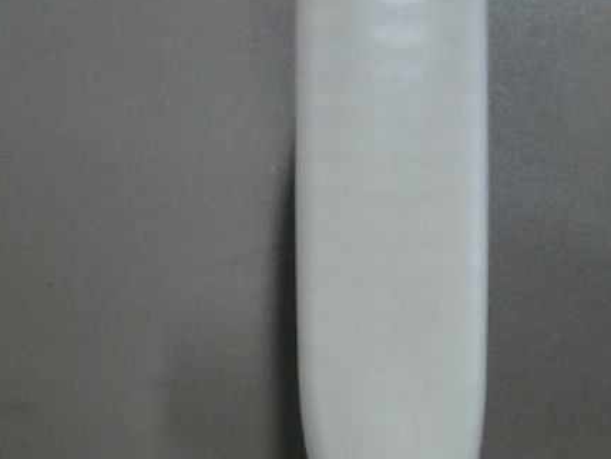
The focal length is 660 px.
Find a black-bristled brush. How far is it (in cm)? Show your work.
Location: (395, 325)
Endpoints: (296, 310), (486, 310)
Size in the image = 486 - 296 = 190 px
True size ≈ 3.6 cm
Distance from the camera = focal length * true size / size in the image = 660 * 3.6 / 190 = 12.5 cm
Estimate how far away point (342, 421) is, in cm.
12.1
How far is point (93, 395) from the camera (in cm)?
21.5
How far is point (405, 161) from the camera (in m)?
0.121
